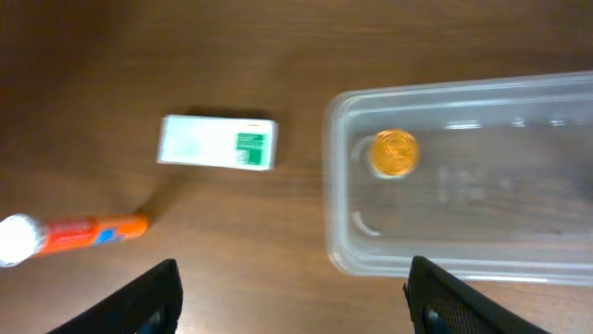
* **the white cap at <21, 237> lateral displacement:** 8.1 inches left
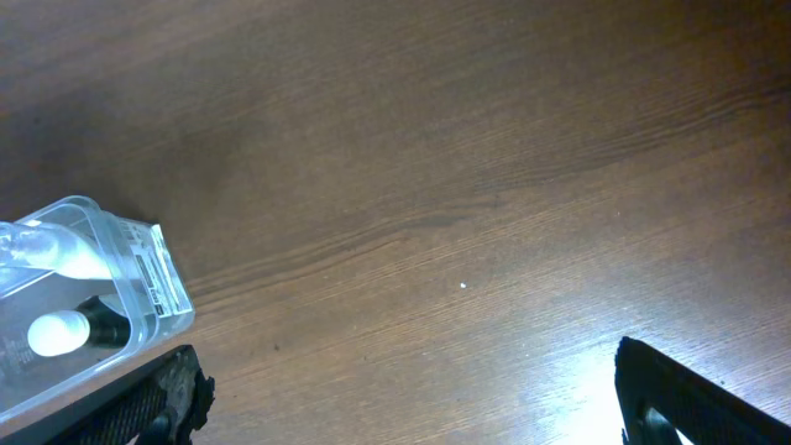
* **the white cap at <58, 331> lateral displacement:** 9.3 inches left
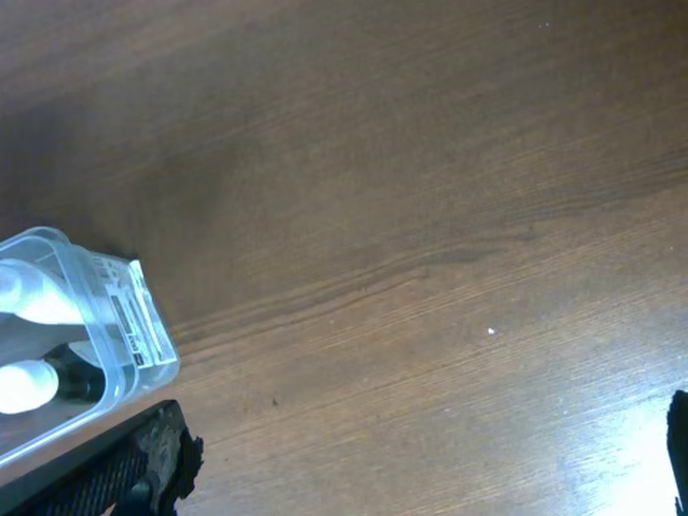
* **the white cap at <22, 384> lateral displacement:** 9.3 inches left
